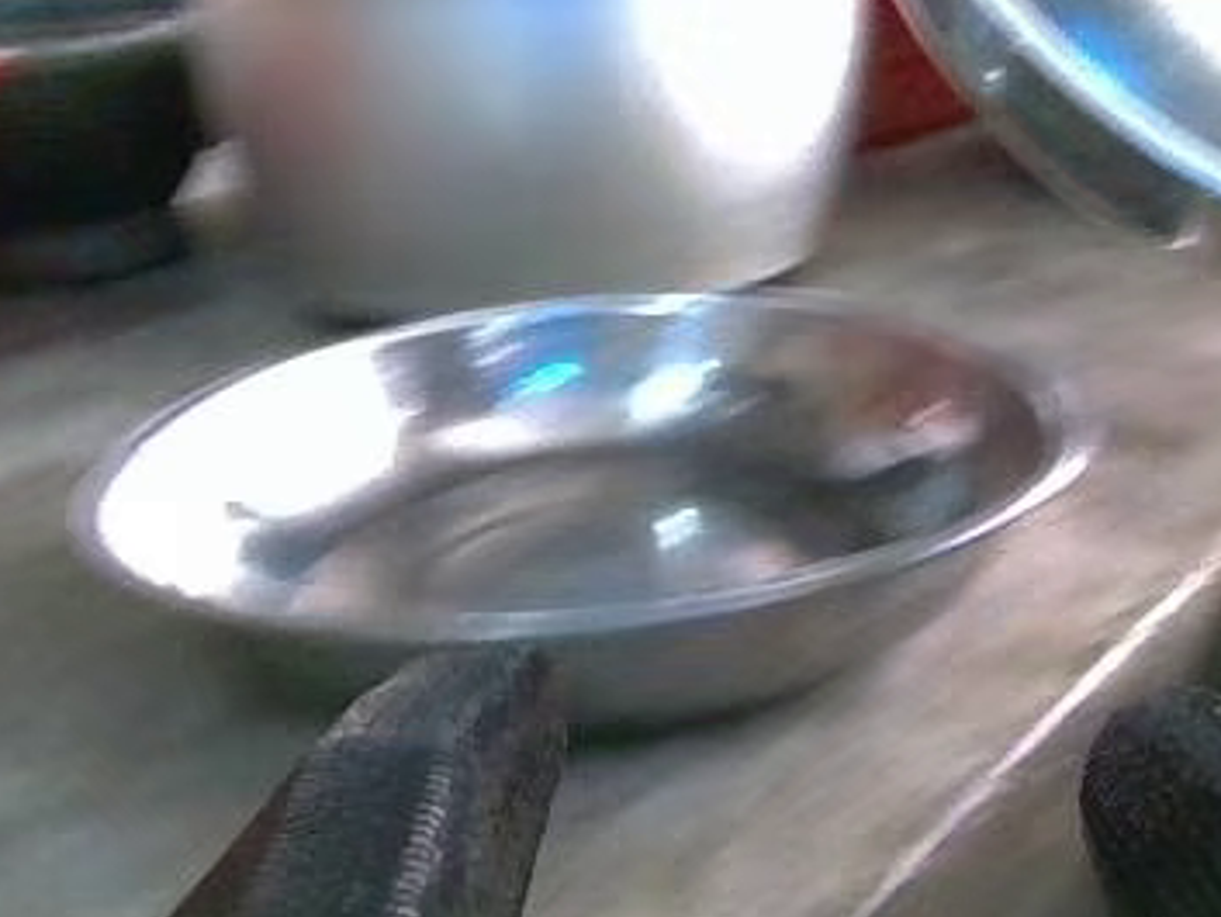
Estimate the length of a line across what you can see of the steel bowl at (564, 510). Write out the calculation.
True span ≈ 14.3 cm
Edge pixels: (74, 510), (1029, 510)
Apparent span = 1029 - 74 = 955 px
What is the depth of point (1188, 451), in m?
0.302
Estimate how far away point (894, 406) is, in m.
0.272
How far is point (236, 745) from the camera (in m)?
0.208
